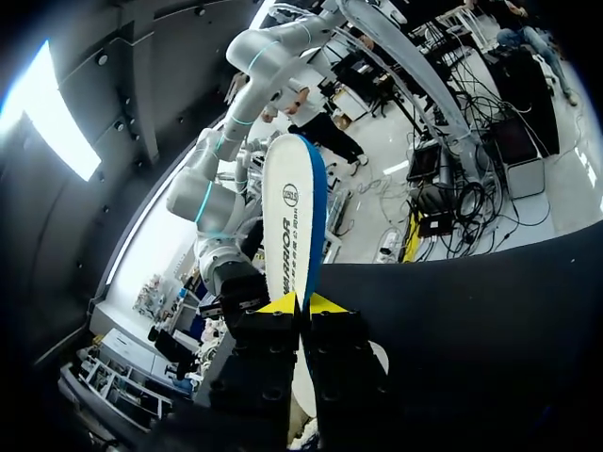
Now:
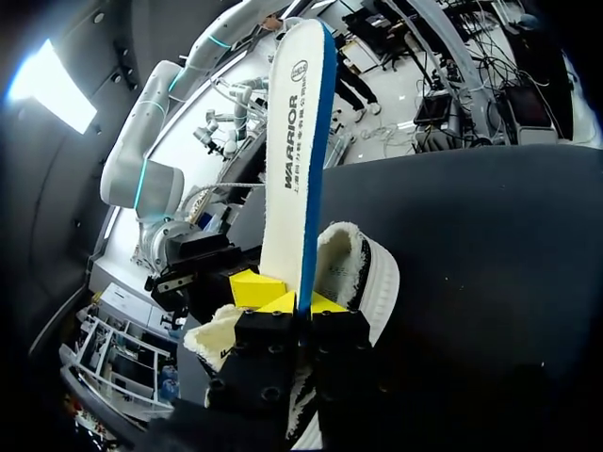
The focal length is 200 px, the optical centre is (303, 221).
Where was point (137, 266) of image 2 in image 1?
[139, 314]
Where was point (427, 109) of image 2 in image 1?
[418, 164]
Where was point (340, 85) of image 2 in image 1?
[332, 140]
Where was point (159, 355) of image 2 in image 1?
[163, 402]
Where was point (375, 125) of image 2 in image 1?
[370, 177]
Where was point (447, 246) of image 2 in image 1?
[420, 347]
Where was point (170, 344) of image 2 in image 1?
[174, 392]
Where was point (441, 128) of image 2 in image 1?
[433, 182]
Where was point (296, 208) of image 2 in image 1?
hidden
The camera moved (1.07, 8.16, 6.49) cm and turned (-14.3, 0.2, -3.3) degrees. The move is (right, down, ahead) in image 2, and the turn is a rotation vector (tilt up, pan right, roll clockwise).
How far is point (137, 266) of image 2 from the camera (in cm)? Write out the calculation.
In image 1: (139, 314)
Lens distortion: too large to triangulate
Depth ≈ 329.9 cm
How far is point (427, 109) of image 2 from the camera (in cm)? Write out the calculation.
In image 1: (418, 164)
Lens distortion: too large to triangulate
Depth ≈ 75.3 cm
